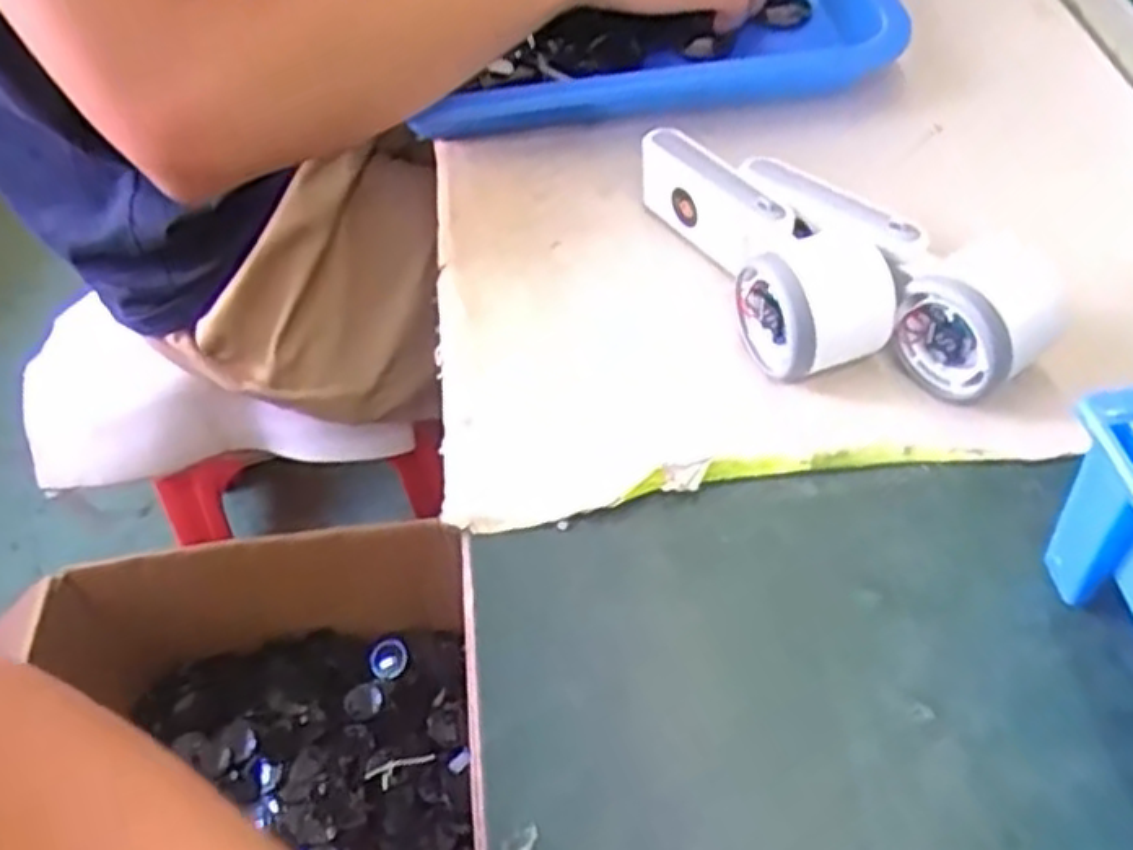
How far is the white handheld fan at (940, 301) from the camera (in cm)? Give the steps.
Edge pixels: (761, 156), (967, 402)
Actual size: about 15.3 cm
Size in the image = sqrt((967 - 761)^2 + (402 - 156)^2) = 321 px
Focal length: about 1010 px
Depth = focal length * actual size / size in the image = 1010 * 15.3 / 321 = 48.1 cm
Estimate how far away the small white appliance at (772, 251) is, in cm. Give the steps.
Edge pixels: (668, 128), (838, 366)
Actual size: about 14.2 cm
Size in the image = sqrt((838 - 668)^2 + (366 - 128)^2) = 292 px
Depth = focal length * actual size / size in the image = 1010 * 14.2 / 292 = 49.1 cm
